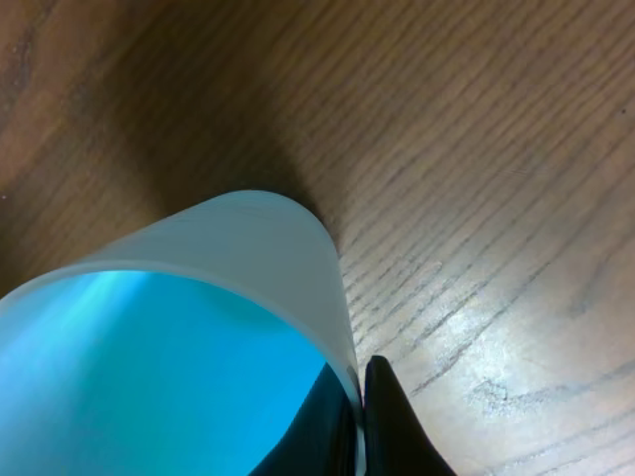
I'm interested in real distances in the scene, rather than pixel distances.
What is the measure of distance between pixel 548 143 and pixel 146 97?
0.134m

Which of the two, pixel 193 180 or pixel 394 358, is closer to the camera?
pixel 193 180

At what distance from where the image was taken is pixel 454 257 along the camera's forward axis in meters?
0.156

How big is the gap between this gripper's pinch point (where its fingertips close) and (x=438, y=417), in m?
0.106

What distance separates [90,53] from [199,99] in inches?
1.38

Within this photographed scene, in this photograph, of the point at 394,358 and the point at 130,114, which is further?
the point at 394,358

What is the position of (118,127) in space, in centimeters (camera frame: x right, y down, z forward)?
(-6.5, -3.6, 14.6)

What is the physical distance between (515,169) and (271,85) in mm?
87

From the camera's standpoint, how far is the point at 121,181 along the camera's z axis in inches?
5.99

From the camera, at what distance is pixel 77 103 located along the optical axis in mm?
144

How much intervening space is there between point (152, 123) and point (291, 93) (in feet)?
0.154

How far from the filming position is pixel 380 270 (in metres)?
0.159

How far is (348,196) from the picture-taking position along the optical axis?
0.492 ft

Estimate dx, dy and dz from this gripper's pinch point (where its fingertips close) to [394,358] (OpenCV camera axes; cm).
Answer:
(2.4, 1.4, 7.7)

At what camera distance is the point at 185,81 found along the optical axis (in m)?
0.140

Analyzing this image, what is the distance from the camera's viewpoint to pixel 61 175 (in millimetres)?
152

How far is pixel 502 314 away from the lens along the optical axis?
16.3cm

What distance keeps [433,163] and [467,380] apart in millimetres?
93

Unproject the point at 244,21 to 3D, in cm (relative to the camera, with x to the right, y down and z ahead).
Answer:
(-2.2, -6.6, 13.3)

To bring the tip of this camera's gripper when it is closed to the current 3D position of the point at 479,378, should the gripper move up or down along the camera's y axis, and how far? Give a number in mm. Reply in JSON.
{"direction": "down", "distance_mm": 24}

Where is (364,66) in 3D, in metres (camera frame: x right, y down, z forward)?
(0.015, -0.054, 0.135)

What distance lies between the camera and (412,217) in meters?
0.151

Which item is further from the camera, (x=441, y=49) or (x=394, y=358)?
(x=394, y=358)

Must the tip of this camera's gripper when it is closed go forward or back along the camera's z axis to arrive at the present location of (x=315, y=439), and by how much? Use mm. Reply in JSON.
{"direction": "back", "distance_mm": 33}

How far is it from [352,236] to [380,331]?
0.135ft
